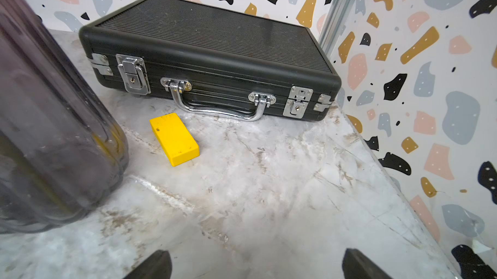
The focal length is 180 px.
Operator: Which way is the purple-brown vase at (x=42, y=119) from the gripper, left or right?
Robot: From the hand's current position, the purple-brown vase at (x=42, y=119) is to the left.
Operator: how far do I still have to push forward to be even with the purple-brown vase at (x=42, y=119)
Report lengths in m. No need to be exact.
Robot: Only counting the approach direction, the purple-brown vase at (x=42, y=119) is forward of the fingertip plane by 0.03 m.
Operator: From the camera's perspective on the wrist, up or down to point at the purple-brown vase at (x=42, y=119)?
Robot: To face the purple-brown vase at (x=42, y=119) head-on, the arm should shift in its camera frame up.
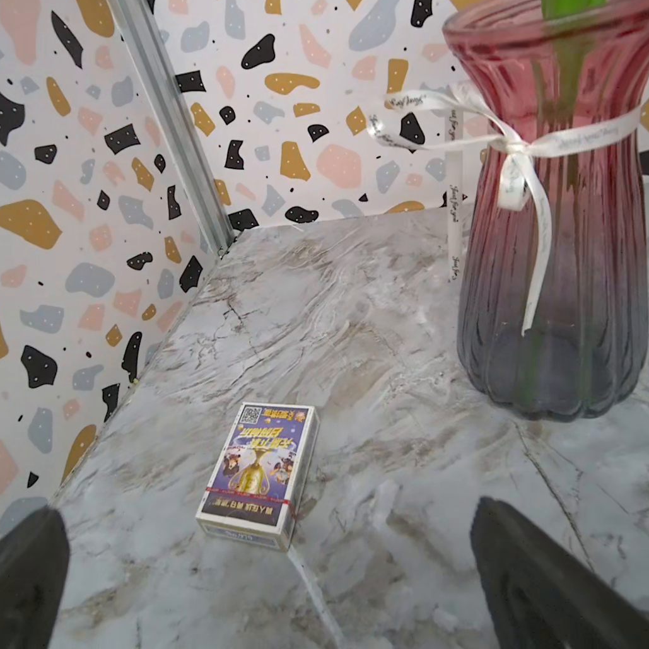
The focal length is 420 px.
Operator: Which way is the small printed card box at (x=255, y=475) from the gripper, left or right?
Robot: From the hand's current position, the small printed card box at (x=255, y=475) is to the left.
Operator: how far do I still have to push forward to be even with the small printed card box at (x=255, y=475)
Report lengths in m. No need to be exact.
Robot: Only counting the approach direction, the small printed card box at (x=255, y=475) is forward of the fingertip plane by 0.13 m.
